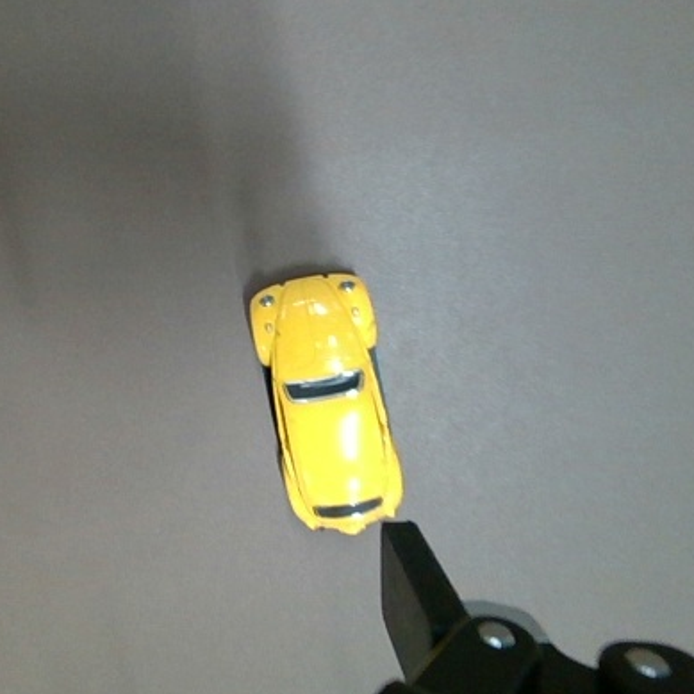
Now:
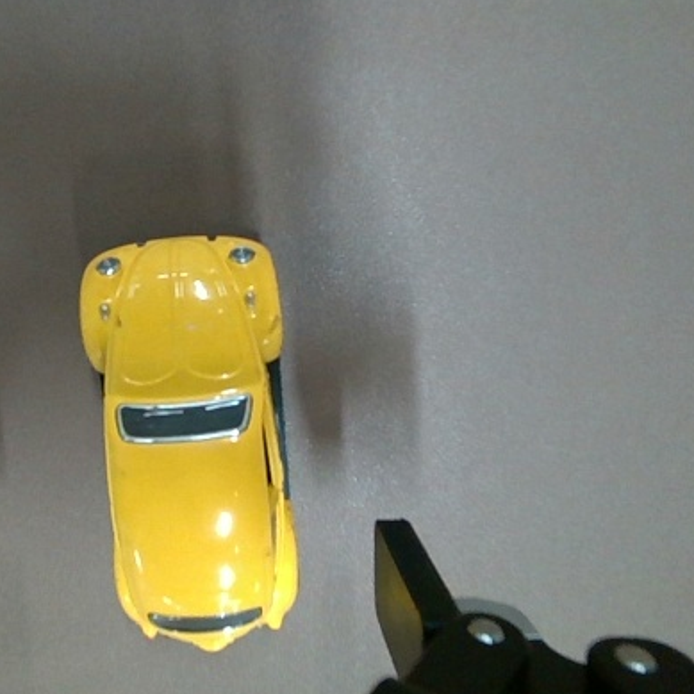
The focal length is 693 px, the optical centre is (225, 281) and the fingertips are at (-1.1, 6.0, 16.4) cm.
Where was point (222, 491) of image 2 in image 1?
[349, 430]
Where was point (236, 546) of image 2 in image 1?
[360, 464]
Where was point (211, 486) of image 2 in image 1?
[342, 427]
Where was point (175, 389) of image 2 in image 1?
[316, 370]
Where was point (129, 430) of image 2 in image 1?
[292, 396]
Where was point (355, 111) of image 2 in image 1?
[406, 186]
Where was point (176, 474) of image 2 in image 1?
[321, 420]
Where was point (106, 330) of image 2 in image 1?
[270, 339]
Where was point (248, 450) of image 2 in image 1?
[364, 404]
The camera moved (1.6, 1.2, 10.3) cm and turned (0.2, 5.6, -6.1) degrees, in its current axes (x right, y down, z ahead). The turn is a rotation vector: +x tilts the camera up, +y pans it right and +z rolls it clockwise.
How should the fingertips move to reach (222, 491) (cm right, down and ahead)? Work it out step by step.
In image 1: (349, 430)
Lens distortion: small
Corrected for the turn = (349, 430) rotated by (-0.2, -5.6, 6.1) degrees = (264, 439)
Disparity in y = 439 − 491 = -52 px
Pixels from centre = 439 − 281 = 158 px
Depth = (focal length × move down − pixels from centre × move ahead) ÷ disparity = (693 × 1.2 − 158 × 10.3) ÷ (-52) = (831.6 − 1627.4) ÷ (-52) = -795.8 ÷ (-52) = 15.3 cm
Right of the camera = (x − centre x) × depth ÷ focal length = (222 − 225) × 15.3 ÷ 693 = -0.1 cm
Down from the camera = (y − centre y) × depth ÷ focal length = (491 − 281) × 15.3 ÷ 693 = 4.6 cm
Offset = (right, down, depth) − fingertips = (-0.1, 4.6, 15.3) − (-1.1, 6.0, 16.4) = (1.0, -1.4, -1.1) cm
Would closing now pinch that exact spot? maybe
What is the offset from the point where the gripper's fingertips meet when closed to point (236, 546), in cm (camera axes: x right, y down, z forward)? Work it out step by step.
In image 1: (360, 464)
Lens distortion: small
Corrected for the turn = (360, 464) rotated by (-0.2, -5.6, 6.1) degrees = (271, 474)
Disparity in y = 474 − 546 = -72 px
Pixels from centre = 474 − 281 = 193 px
Depth = (focal length × move down − pixels from centre × move ahead) ÷ disparity = (693 × 1.2 − 193 × 10.3) ÷ (-72) = (831.6 − 1987.9) ÷ (-72) = -1156.3 ÷ (-72) = 16.1 cm
Right of the camera = (x − centre x) × depth ÷ focal length = (236 − 225) × 16.1 ÷ 693 = 0.3 cm
Down from the camera = (y − centre y) × depth ÷ focal length = (546 − 281) × 16.1 ÷ 693 = 6.2 cm
Offset = (right, down, depth) − fingertips = (0.3, 6.2, 16.1) − (-1.1, 6.0, 16.4) = (1.4, 0.2, -0.3) cm
Would closing now pinch that exact spot? yes
